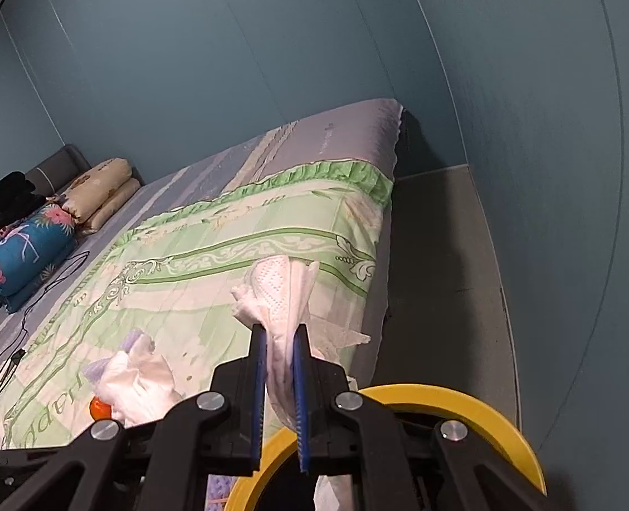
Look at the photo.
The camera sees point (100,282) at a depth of 0.93 m.
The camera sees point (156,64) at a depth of 1.64 m.
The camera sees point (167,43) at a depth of 1.54 m.
